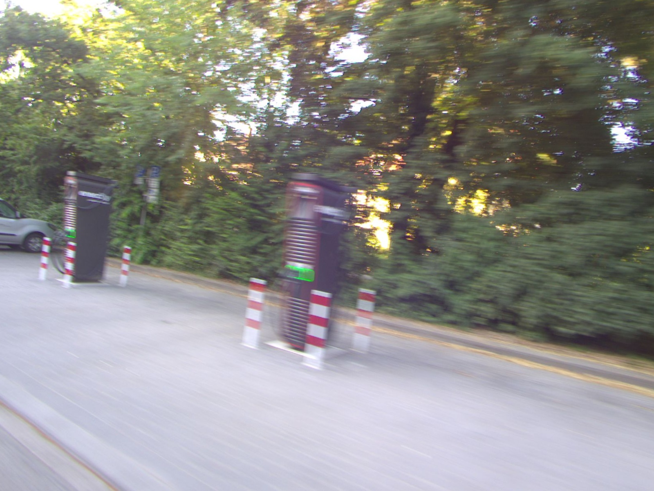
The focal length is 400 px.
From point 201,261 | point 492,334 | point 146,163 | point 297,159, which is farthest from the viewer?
point 146,163

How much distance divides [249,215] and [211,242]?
1.78m

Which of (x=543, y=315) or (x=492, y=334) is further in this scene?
(x=492, y=334)

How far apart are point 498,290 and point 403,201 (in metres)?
3.88

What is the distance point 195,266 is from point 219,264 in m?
1.21

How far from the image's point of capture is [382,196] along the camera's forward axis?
9.37 m

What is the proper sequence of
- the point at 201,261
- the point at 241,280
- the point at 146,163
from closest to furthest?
1. the point at 241,280
2. the point at 201,261
3. the point at 146,163

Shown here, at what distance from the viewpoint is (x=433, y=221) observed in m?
9.38

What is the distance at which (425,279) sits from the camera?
8.53 metres

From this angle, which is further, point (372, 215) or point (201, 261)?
point (201, 261)

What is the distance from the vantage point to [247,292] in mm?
10189

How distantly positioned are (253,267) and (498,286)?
21.2ft

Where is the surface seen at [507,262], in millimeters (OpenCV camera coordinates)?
(3480, 312, 7655)

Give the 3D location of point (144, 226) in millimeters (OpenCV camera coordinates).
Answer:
(-6238, -635, 14068)

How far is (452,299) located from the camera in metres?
8.17

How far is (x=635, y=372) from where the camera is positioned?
615cm

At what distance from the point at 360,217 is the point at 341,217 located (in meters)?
4.32

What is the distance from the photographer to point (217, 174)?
36.4 feet

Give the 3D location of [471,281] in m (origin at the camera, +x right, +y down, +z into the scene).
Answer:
(2.90, 0.70, 8.01)

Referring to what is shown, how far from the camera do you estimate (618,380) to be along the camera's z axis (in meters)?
5.84

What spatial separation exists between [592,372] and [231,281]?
350 inches

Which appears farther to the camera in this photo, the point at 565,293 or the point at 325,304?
the point at 565,293

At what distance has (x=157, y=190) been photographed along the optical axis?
13.6 m
